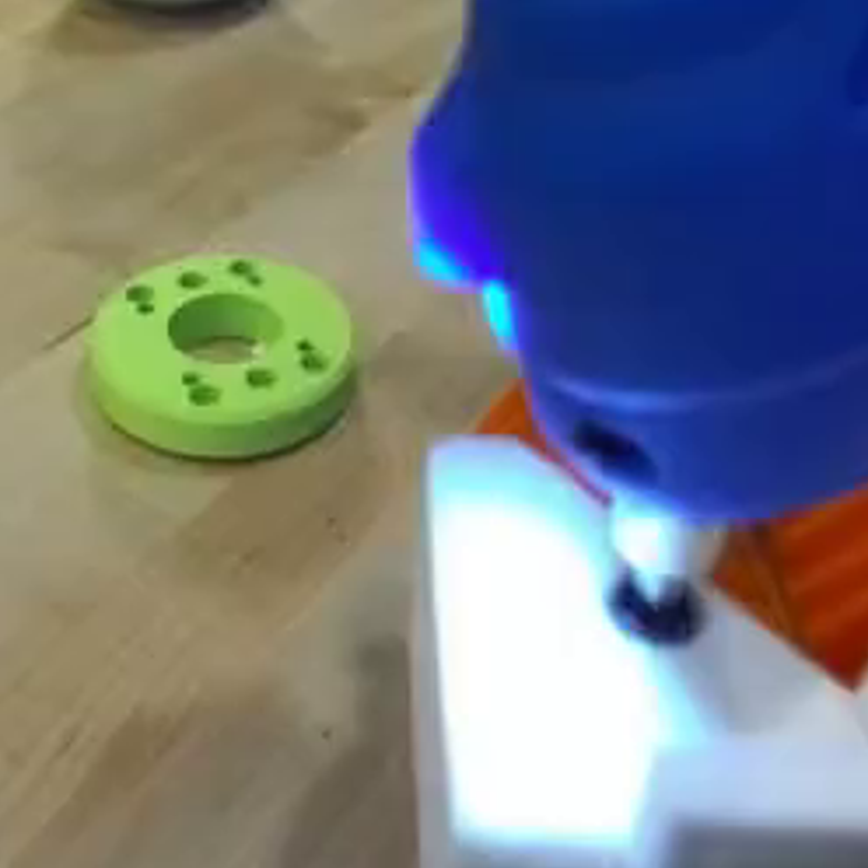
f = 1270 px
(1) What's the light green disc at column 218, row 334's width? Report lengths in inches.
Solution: Measured across, the light green disc at column 218, row 334 comes to 3 in.
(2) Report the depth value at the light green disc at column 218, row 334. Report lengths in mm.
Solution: The estimated depth of the light green disc at column 218, row 334 from the camera is 441 mm.
